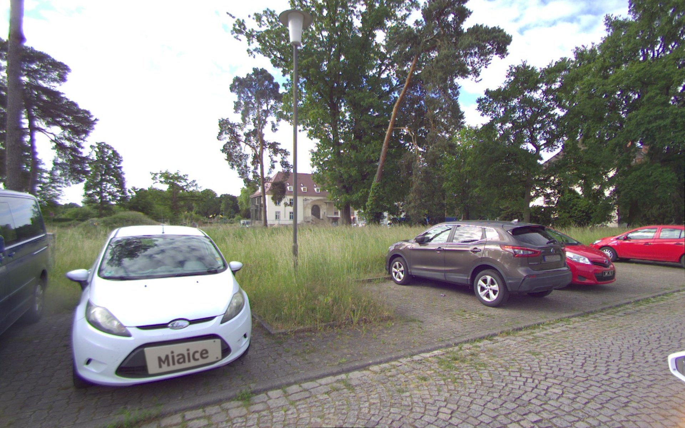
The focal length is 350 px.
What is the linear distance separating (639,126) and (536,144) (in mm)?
9103

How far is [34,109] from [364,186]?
33.2 meters

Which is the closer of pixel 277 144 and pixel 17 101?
pixel 17 101

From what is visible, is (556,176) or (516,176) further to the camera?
(516,176)

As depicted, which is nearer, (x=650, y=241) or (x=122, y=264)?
(x=122, y=264)

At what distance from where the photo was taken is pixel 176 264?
527 cm

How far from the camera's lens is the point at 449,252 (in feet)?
24.6

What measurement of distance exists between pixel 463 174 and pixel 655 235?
52235mm

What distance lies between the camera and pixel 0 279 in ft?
12.8

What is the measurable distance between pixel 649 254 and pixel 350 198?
80.2ft

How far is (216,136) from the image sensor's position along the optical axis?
46660mm

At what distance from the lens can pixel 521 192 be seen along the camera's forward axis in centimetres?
4101

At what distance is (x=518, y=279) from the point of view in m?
6.27

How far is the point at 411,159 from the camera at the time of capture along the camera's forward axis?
31895mm

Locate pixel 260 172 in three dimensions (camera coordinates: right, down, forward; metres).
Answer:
(-11.21, -5.61, 46.62)

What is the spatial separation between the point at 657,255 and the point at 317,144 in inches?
1176

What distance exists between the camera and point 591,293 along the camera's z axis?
7.62 metres

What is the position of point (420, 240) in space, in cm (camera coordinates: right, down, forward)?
(178, 54, 830)

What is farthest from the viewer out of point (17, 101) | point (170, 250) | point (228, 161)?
point (228, 161)

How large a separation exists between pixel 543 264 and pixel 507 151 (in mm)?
29812

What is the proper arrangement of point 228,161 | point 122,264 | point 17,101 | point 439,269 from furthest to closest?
point 228,161, point 17,101, point 439,269, point 122,264

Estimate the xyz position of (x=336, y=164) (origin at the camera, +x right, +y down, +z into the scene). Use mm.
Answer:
(-899, -5090, 35484)

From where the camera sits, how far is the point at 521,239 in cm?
643
